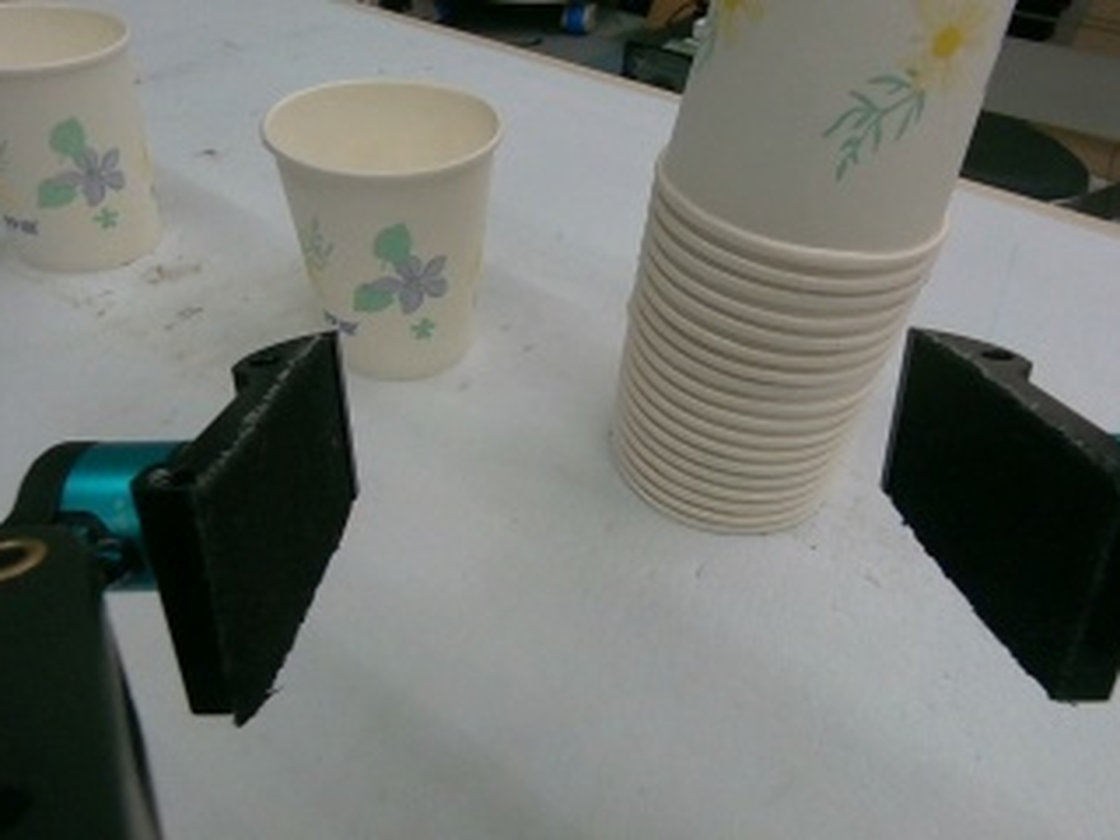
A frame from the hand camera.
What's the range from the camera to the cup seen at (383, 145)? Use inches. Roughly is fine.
Roughly 10in.
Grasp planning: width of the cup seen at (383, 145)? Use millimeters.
Best guess: 56mm.
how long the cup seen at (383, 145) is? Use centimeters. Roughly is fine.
close to 10cm
